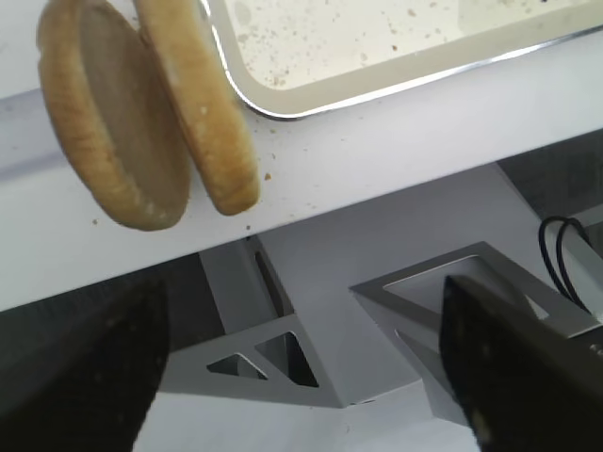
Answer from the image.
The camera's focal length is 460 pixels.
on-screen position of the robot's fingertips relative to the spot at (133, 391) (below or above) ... above
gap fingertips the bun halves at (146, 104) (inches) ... 4.0
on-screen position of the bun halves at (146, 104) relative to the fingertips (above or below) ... above
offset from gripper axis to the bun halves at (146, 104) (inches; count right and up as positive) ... (-2.3, 1.7)
